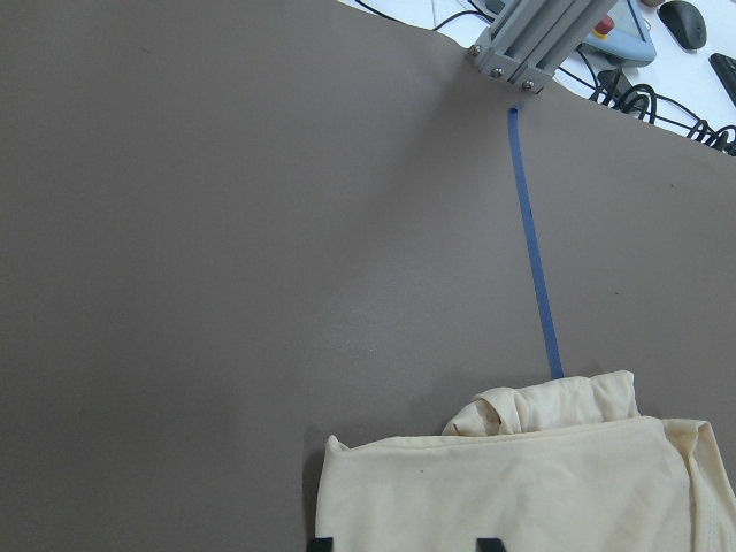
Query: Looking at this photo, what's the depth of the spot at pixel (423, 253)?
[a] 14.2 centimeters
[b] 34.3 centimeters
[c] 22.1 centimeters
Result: b
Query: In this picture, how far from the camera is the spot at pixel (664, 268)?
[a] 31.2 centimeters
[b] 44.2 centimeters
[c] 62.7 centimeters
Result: b
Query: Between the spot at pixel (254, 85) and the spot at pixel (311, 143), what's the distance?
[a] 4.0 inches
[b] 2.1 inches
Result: b
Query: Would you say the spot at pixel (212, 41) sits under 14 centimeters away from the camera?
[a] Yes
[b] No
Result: b
